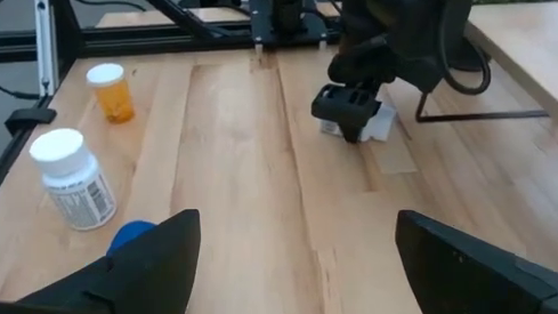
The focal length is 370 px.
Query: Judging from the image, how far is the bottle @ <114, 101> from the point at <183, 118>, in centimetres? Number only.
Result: 8.6
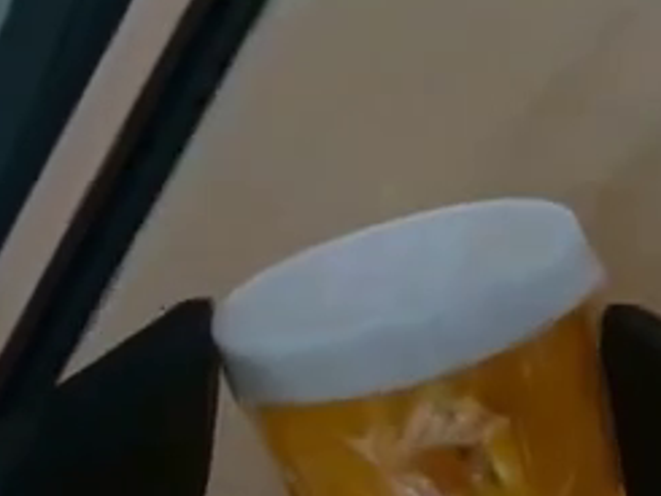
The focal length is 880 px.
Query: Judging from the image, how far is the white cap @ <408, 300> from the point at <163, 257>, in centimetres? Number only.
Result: 20.2
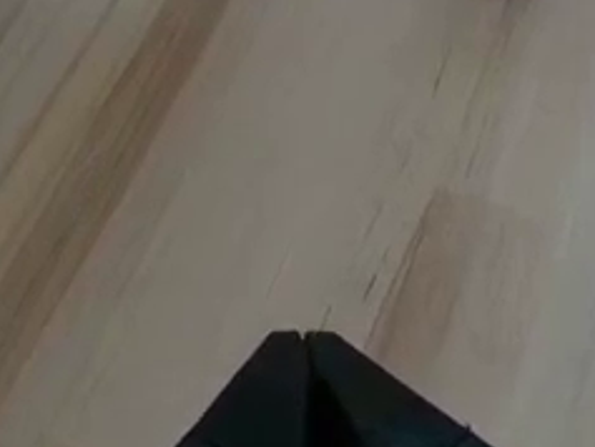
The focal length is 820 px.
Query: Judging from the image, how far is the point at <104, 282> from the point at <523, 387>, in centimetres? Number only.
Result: 15.0
